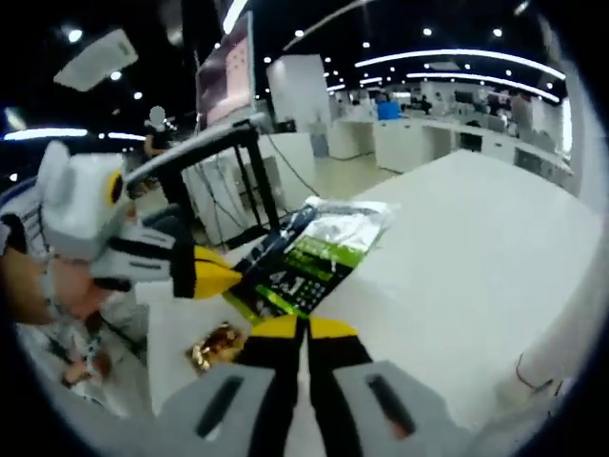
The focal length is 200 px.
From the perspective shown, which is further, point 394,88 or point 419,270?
point 394,88

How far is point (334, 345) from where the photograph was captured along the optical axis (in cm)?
7.2

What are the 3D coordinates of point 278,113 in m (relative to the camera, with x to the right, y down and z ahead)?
(-0.572, -2.447, 3.774)

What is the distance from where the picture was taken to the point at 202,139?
0.825ft

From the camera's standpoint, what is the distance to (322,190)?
2304 millimetres

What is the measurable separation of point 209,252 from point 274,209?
0.442 m

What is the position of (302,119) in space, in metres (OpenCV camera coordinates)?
(-0.055, -2.136, 3.541)

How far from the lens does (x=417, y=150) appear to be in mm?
1975

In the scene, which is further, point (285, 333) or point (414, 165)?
point (414, 165)

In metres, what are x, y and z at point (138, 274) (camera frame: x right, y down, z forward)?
(-0.115, 0.033, 0.099)

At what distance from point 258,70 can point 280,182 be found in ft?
12.196

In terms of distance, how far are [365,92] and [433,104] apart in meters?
1.748

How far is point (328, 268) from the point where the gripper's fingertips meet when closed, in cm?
3.5

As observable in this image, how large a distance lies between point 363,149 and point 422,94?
2691mm

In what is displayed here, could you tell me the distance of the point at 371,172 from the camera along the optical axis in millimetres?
2550

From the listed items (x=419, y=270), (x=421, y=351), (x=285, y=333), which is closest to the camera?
(x=285, y=333)

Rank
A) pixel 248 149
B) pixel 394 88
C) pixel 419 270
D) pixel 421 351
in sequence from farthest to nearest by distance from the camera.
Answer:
pixel 394 88, pixel 248 149, pixel 419 270, pixel 421 351

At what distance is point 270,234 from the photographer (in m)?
0.206

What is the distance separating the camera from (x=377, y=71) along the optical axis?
3.788m

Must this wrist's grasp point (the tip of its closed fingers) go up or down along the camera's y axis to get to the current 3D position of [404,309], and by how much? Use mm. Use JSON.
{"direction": "down", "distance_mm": 25}

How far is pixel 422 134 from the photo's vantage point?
1830 mm

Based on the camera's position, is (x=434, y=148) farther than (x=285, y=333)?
Yes

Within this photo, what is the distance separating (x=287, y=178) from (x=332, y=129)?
1781 mm

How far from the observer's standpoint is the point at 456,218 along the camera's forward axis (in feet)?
0.874

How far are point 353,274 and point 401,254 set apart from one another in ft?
0.228

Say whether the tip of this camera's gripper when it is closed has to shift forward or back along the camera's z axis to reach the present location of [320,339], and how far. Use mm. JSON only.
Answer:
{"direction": "back", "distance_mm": 50}

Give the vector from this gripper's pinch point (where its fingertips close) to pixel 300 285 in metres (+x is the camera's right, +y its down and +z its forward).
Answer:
(-0.015, -0.011, 0.021)
